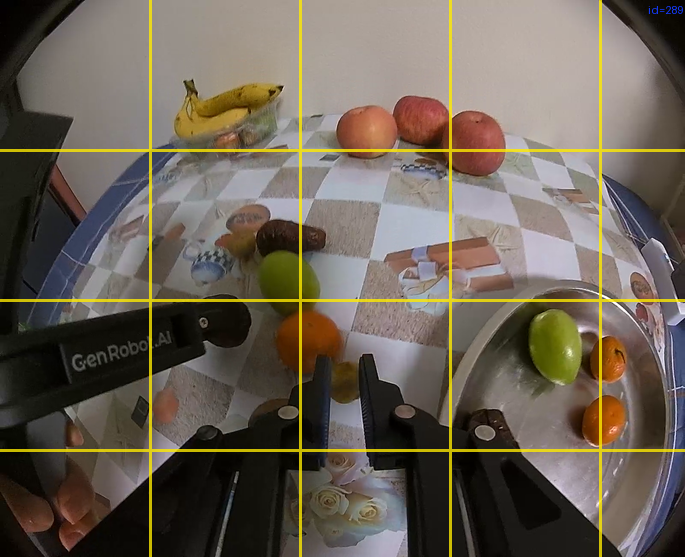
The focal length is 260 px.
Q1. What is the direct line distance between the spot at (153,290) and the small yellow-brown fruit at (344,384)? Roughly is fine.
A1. 9in

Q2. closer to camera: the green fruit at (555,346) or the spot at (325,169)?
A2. The green fruit at (555,346)

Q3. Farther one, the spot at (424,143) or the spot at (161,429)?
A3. The spot at (424,143)

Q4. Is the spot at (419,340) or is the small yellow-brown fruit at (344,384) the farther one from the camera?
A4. The spot at (419,340)

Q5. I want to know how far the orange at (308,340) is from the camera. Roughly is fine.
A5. 6in

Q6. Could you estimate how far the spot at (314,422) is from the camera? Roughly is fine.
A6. 3in

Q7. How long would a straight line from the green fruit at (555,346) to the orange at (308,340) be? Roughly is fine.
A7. 6in

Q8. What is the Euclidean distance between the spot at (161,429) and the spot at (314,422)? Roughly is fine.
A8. 6in

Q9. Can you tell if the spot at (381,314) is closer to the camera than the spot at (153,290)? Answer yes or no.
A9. Yes

